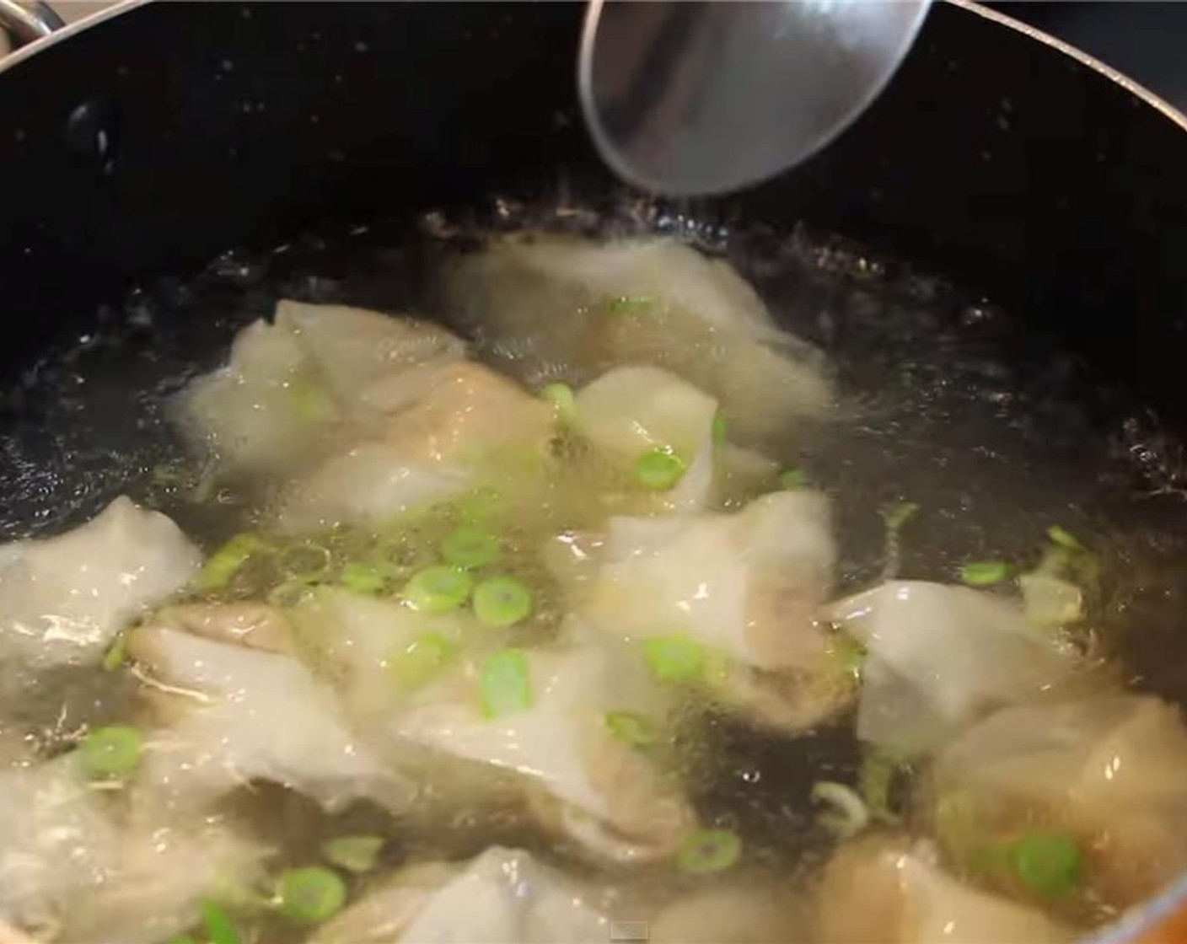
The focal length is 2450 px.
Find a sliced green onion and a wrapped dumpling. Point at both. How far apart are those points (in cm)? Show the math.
Sliced green onion: at (1047, 863), depth ≈ 34.1 cm
Wrapped dumpling: at (639, 321), depth ≈ 42.5 cm
Difference in the image plane ≈ 9.8 cm
Depth difference = 42.5 - 34.1 = 8.4 cm
Total distance = √(difference in the image plane² + depth difference²) = √(9.8² + 8.4²) = 12.9 cm
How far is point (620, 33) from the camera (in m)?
0.327
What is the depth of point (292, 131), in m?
0.433
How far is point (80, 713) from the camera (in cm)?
35.9
